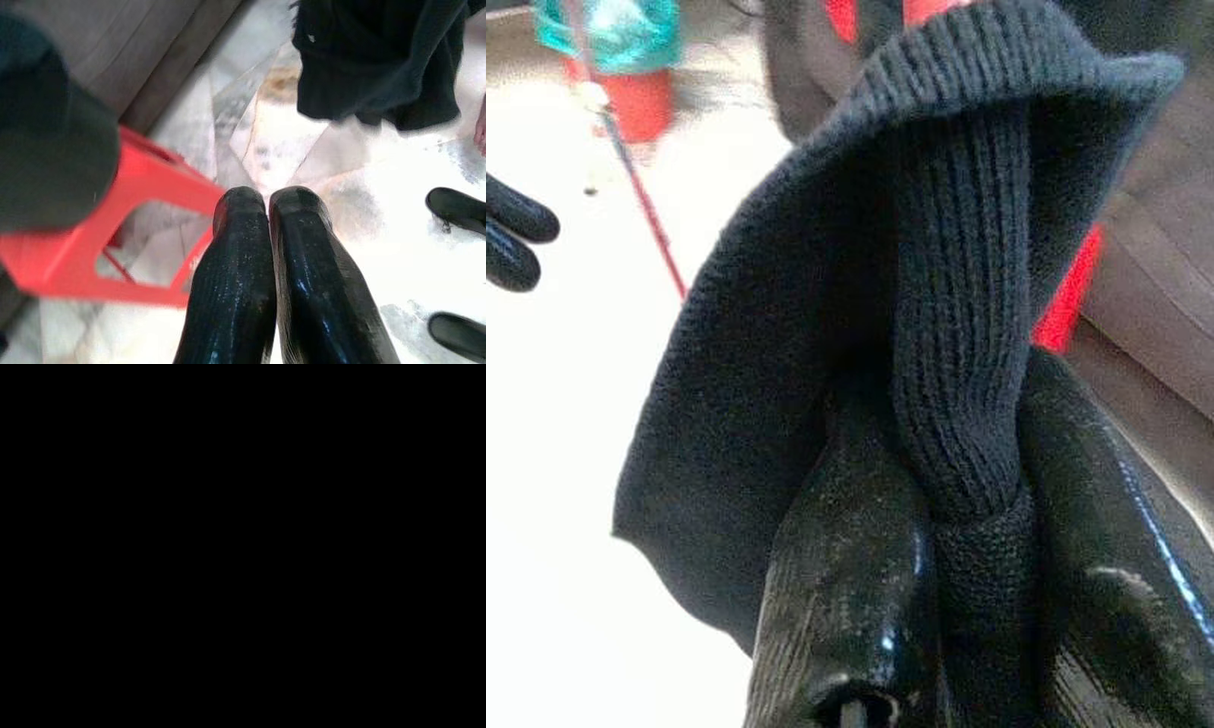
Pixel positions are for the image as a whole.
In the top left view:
I'd like the distance from the camera to the spot at pixel <124, 205>. Report lengths in cm. A rough figure will do.
Answer: ~49 cm
Find the distance between the spot at pixel <204, 76> and the camera. Report lengths in cm. A rough figure will do.
Answer: ~96 cm
the spot at pixel <267, 335> further than 9 cm from cam
Yes or no?
Answer: No
Pick the nearer of the spot at pixel <205, 72> and the spot at pixel <299, 241>.
Answer: The spot at pixel <299, 241>
The spot at pixel <63, 353> or the spot at pixel <361, 167>: which one is farther away from the camera?
Answer: The spot at pixel <63, 353>
